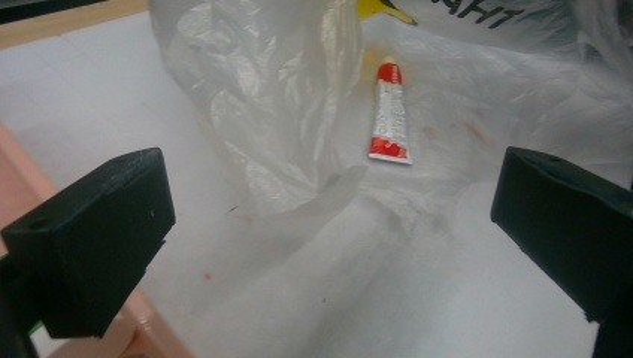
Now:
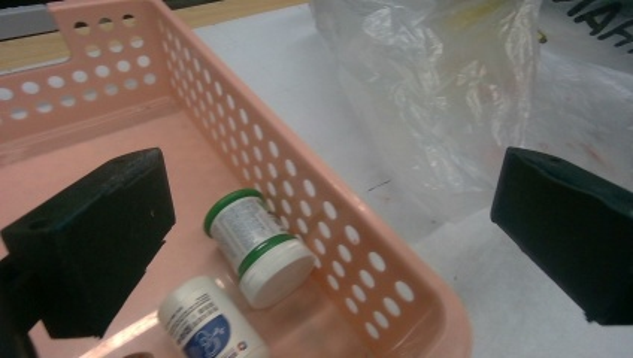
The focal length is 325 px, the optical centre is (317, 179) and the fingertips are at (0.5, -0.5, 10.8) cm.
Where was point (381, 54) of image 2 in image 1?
[202, 55]
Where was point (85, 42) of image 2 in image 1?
out of view
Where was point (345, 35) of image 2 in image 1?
[165, 37]
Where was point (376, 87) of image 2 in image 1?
[199, 94]
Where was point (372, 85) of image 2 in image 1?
[195, 93]
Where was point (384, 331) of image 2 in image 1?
out of view
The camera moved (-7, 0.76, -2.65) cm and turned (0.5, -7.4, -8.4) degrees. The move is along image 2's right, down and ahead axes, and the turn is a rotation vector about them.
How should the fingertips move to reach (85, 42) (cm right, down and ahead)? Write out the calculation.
Same point in image 1: out of view, so can't triangulate
Depth by eye ≈ 22.4 cm
Right of the camera ≈ -16.1 cm
Down from the camera ≈ -9.6 cm
Offset = (right, down, depth) - fingertips = (-16.1, -9.6, 22.4) - (0.5, -0.5, 10.8) = (-16.6, -9.1, 11.6) cm
If I closed now, would that point be between the fingertips? no
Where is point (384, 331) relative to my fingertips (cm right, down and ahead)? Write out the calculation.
Same point in image 1: out of view, so can't triangulate
Depth by eye ≈ 14.7 cm
Right of the camera = (x - centre x) * depth / focal length = (384 - 317) * 14.7 / 325 = 3.0 cm
Down from the camera = (y - centre y) * depth / focal length = (331 - 179) * 14.7 / 325 = 6.9 cm
Offset = (right, down, depth) - fingertips = (3.0, 6.9, 14.7) - (0.5, -0.5, 10.8) = (2.5, 7.4, 3.9) cm
If I closed now, would that point be between the fingertips? no
